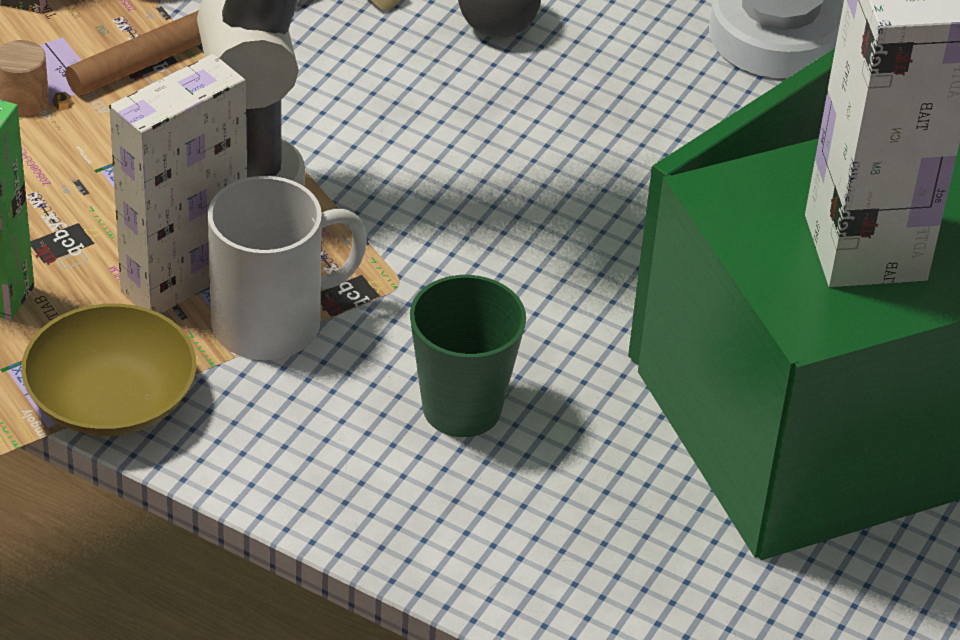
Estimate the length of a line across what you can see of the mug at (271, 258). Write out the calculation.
Real size ~ 12.7 cm
Opposite edges: (225, 347), (308, 190)
Size in the image = sqrt((308 - 225)**2 + (347 - 190)**2) = 178 px
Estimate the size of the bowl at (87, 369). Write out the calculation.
Real size ~ 11.9 cm
Opposite edges: (21, 369), (195, 369)
Size in the image = 195 - 21 = 174 px
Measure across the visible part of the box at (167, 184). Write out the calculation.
Real size ~ 8.9 cm
Opposite edges: (114, 188), (237, 180)
Size in the image = sqrt((237 - 114)**2 + (188 - 180)**2) = 123 px
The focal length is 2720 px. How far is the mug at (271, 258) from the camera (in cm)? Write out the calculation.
Distance = focal length * real size / size in the image = 2720 * 12.7 / 178 = 194.1 cm
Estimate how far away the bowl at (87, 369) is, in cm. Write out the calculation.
Distance = focal length * real size / size in the image = 2720 * 11.9 / 174 = 186.0 cm
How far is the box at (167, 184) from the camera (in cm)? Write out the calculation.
Distance = focal length * real size / size in the image = 2720 * 8.9 / 123 = 196.8 cm
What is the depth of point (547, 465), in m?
1.86
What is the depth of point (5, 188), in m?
1.86
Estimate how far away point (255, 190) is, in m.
1.91
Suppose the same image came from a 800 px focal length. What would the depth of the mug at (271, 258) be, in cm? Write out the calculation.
Distance = focal length * real size / size in the image = 800 * 12.7 / 178 = 57.1 cm
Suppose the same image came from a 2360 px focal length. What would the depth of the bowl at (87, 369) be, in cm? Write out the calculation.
Distance = focal length * real size / size in the image = 2360 * 11.9 / 174 = 161.4 cm
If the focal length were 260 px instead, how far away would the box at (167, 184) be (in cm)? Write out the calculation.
Distance = focal length * real size / size in the image = 260 * 8.9 / 123 = 18.8 cm
